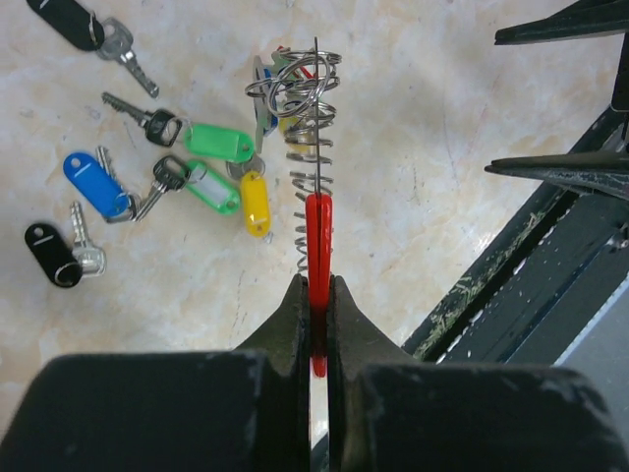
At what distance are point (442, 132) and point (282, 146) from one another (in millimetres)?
136

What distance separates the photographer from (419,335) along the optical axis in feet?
1.250

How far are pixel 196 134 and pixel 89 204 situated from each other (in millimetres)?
88

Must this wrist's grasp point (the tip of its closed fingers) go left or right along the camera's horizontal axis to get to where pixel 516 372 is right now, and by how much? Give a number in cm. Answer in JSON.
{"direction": "right", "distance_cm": 1.6}

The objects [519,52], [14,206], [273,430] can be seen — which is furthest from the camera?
[519,52]

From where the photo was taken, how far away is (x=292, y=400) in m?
0.048

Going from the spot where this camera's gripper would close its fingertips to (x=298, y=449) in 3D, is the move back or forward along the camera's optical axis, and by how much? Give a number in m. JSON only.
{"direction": "back", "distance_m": 0.080}

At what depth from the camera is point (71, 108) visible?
24.9 cm

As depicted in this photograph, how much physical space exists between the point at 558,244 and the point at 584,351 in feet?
0.441

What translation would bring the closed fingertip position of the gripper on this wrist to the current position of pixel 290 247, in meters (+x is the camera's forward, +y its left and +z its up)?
(0.159, 0.024, 0.011)

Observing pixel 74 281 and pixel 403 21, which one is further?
pixel 403 21

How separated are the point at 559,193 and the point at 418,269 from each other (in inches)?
7.02

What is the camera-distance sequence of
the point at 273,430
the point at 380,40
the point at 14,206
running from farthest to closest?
1. the point at 380,40
2. the point at 14,206
3. the point at 273,430

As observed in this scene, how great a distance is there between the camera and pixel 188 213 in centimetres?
28.3

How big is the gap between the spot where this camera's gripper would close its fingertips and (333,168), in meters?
0.171

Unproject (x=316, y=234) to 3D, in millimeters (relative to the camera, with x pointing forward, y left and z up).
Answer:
(99, 1, 1)

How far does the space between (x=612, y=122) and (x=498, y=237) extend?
0.167 metres

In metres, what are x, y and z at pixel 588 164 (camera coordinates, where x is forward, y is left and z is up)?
(0.165, -0.117, 0.031)

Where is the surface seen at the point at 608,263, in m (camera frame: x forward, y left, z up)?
(0.393, -0.300, -0.027)

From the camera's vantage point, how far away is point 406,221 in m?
0.331

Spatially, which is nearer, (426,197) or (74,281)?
(74,281)

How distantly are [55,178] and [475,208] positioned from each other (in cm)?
33.1

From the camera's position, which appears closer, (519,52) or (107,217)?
(107,217)

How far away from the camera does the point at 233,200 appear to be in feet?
0.934

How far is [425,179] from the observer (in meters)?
0.326

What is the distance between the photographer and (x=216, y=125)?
0.274m

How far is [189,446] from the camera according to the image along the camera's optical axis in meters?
0.030
